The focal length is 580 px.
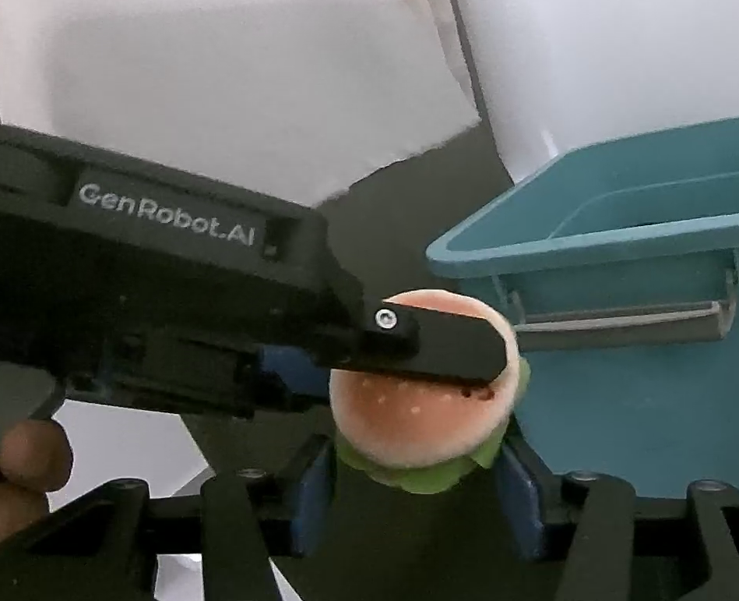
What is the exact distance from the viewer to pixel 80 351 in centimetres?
12.3

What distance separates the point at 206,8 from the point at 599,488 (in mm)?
354

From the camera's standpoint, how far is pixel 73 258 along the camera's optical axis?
0.093 meters

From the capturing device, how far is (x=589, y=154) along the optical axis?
16.58 inches

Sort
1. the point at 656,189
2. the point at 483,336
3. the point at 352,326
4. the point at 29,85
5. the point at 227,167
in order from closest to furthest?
the point at 352,326, the point at 483,336, the point at 29,85, the point at 227,167, the point at 656,189

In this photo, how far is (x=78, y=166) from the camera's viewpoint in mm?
90

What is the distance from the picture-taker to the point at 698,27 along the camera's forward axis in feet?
1.331

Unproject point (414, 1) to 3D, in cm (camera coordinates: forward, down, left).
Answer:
(48.9, -28.0, -3.7)

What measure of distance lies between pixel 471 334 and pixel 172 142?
0.219 meters

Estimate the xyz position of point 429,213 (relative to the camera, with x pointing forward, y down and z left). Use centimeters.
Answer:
(42.3, -6.5, -4.4)

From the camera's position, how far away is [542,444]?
10.77 inches

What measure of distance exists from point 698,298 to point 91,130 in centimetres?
28.4

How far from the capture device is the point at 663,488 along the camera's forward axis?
242 mm

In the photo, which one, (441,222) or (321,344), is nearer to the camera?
(321,344)

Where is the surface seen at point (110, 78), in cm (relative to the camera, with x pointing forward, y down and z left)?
(27.3, -11.9, 14.1)

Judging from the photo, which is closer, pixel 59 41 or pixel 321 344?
pixel 321 344

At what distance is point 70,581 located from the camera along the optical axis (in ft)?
0.192

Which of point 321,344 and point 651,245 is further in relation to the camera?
point 651,245

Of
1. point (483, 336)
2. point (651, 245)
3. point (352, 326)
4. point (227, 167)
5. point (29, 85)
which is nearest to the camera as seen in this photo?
point (352, 326)

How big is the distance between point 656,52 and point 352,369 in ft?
1.542

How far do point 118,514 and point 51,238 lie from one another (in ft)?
0.153

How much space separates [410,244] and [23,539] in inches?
13.81

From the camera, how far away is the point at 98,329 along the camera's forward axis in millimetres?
115
